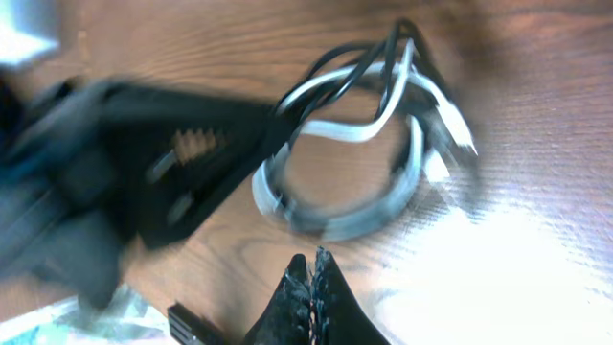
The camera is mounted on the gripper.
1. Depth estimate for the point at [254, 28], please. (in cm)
34.3 cm
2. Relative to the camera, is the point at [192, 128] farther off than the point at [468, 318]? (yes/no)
no
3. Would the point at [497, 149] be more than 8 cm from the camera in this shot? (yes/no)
yes
